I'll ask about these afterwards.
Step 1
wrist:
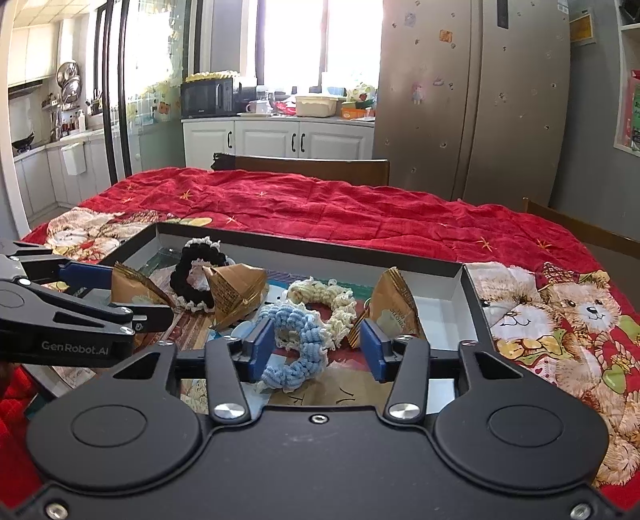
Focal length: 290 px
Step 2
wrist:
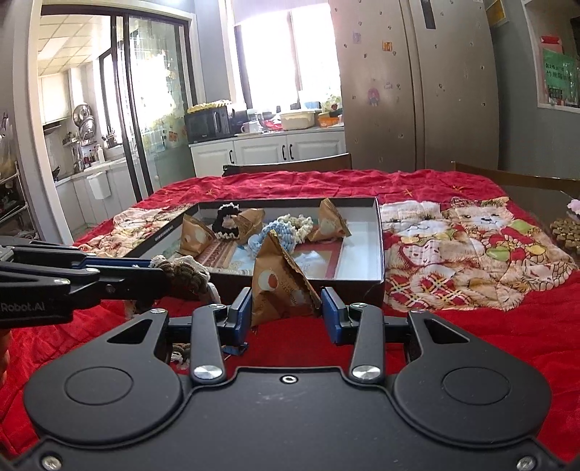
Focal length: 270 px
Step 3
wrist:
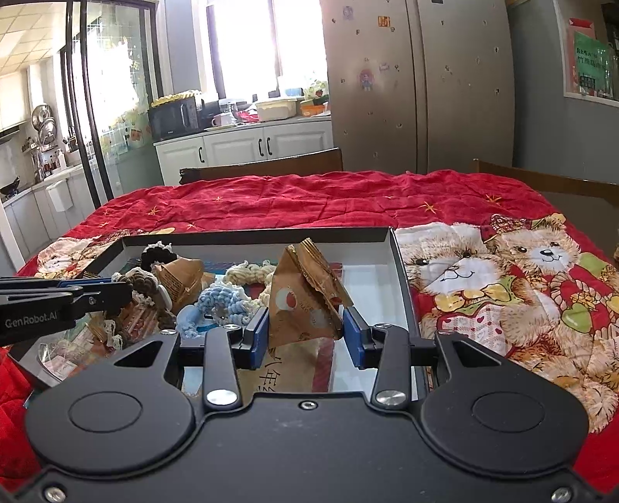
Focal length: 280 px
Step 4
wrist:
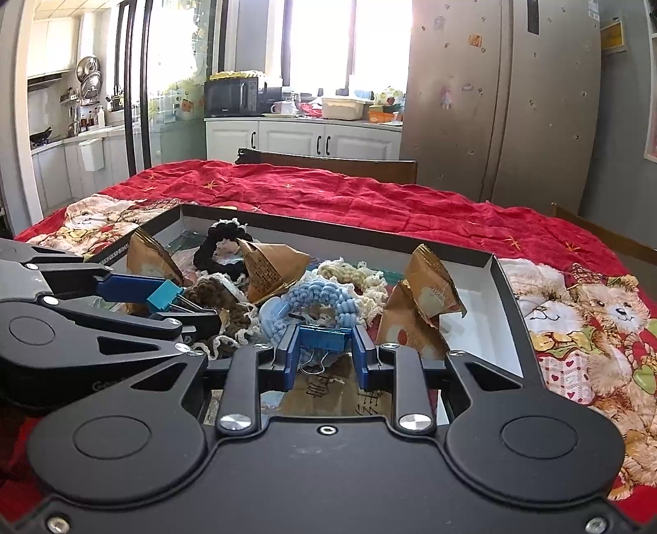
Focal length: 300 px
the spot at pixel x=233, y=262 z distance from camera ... 23.4 cm
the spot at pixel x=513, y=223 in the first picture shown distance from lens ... 43.3 cm
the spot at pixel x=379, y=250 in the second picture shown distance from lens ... 28.7 cm
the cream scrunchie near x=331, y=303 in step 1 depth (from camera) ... 22.9 cm
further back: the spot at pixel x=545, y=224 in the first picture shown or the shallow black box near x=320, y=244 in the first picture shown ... the spot at pixel x=545, y=224 in the first picture shown
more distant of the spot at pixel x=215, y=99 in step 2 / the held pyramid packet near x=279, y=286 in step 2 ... the spot at pixel x=215, y=99 in step 2
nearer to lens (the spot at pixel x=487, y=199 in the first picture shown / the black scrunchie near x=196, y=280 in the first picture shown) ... the black scrunchie near x=196, y=280 in the first picture shown
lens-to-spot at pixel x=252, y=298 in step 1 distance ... 20.5 cm
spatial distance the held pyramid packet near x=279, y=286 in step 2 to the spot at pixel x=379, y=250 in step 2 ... 18.4 cm
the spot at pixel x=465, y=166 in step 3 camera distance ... 119.1 cm
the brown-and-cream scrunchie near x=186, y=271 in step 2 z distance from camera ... 15.5 cm
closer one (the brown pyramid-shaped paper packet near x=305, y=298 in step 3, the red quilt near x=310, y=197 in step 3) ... the brown pyramid-shaped paper packet
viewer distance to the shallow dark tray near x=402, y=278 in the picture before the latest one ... 19.9 cm
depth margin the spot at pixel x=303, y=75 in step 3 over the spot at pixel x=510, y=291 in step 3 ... 160.5 cm
